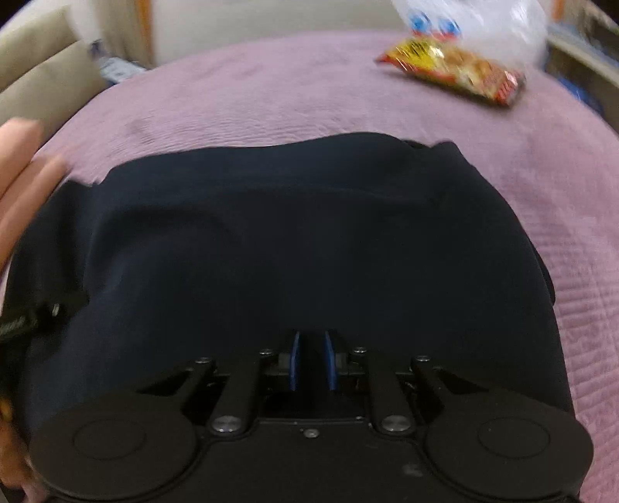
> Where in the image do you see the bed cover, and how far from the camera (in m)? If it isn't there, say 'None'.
(271, 100), 0.398 m
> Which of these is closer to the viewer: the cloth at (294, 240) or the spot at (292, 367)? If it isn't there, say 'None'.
It looks like the spot at (292, 367) is nearer.
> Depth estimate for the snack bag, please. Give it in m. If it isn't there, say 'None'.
Somewhere near 0.327 m.
